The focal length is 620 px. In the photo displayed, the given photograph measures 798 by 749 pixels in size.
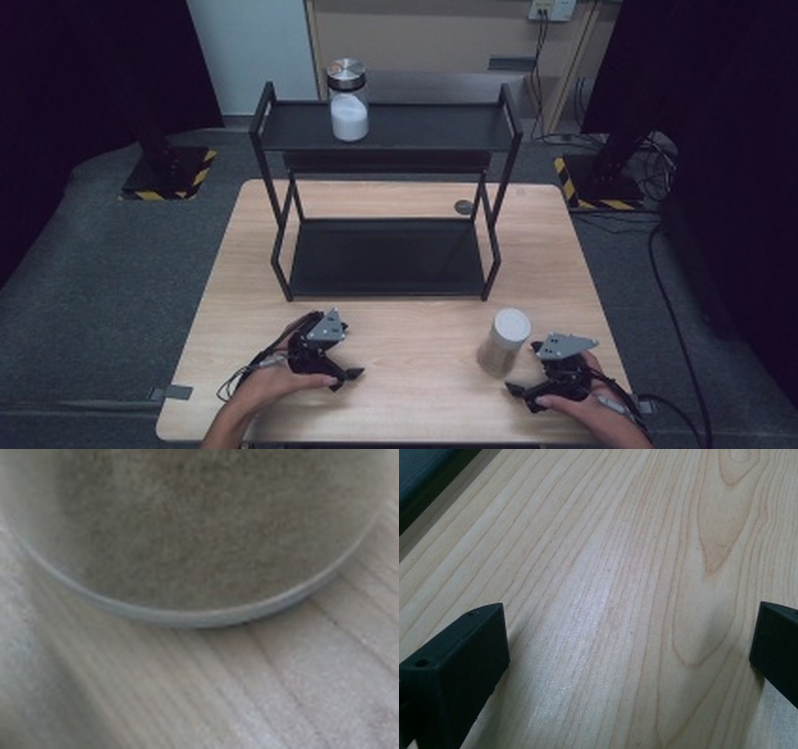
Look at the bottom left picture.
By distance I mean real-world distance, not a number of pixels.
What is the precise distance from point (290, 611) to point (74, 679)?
0.040 metres

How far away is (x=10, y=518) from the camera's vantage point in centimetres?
10.9

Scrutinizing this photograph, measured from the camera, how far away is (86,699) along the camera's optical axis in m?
0.105

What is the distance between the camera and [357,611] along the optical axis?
11.1 cm

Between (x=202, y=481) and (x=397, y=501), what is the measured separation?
5.4 centimetres

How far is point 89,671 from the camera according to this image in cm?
10.7

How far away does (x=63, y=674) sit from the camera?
0.107 metres

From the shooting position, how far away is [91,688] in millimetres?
106

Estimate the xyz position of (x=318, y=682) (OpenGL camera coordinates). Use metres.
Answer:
(0.020, -0.014, -0.105)

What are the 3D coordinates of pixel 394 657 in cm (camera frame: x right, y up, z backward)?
(3.4, -1.0, -10.6)

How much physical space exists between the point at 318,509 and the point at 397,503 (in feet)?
0.115

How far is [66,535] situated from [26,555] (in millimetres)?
31

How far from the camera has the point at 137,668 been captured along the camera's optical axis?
107 mm

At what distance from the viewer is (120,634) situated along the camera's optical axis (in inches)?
4.33

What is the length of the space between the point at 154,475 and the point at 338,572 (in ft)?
0.144

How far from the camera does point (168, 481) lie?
8.3 cm

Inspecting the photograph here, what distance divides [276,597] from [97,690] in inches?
1.35

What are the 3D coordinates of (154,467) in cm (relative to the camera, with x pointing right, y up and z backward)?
(-0.6, 1.7, -8.2)
